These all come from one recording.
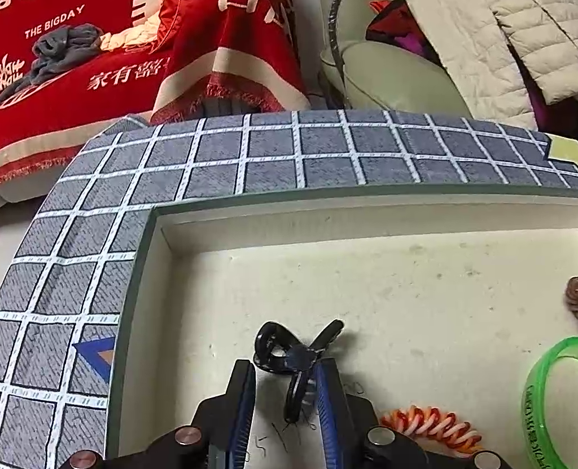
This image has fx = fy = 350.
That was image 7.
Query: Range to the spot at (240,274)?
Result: 7 inches
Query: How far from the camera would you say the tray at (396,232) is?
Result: 7 inches
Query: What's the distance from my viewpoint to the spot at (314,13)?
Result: 49 inches
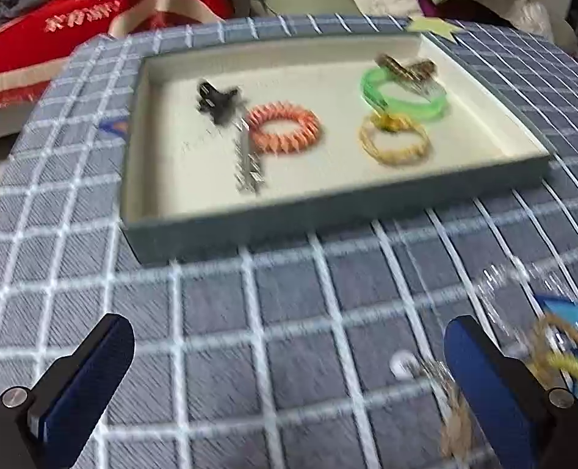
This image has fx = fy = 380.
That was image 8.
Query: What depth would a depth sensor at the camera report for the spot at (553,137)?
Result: 11 inches
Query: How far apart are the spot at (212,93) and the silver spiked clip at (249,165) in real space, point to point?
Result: 3 inches
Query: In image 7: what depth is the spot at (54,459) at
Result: 4 inches
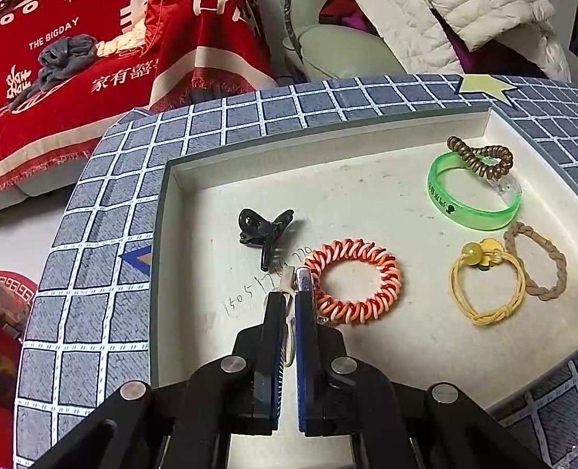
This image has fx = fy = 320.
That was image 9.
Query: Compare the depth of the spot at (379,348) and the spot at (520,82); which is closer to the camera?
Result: the spot at (379,348)
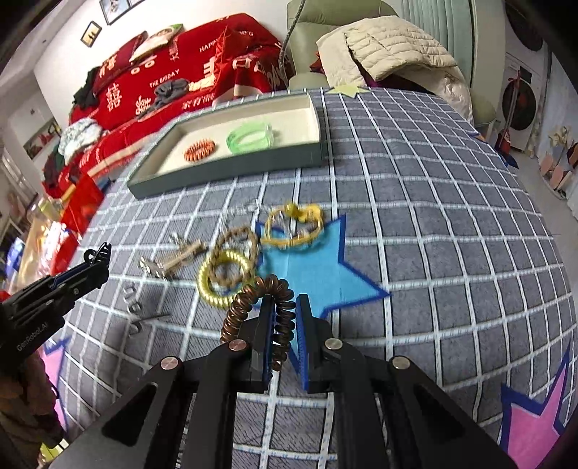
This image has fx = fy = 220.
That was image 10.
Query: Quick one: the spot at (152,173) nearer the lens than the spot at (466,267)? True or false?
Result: false
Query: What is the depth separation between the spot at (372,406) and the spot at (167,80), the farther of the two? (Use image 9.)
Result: 25 inches
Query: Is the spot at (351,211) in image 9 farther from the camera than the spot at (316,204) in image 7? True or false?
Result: true
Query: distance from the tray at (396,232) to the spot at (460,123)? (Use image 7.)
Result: 7 inches
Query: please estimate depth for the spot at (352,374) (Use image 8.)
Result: 7 inches
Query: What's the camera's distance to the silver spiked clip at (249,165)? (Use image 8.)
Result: 9 inches
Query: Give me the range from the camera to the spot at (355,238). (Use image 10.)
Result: 7 inches
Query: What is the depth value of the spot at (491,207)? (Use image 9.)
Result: 8 inches
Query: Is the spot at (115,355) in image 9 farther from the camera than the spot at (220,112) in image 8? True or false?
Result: false
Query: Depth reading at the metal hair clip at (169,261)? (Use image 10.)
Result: 8 inches
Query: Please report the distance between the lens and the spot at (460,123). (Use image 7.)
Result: 11 inches
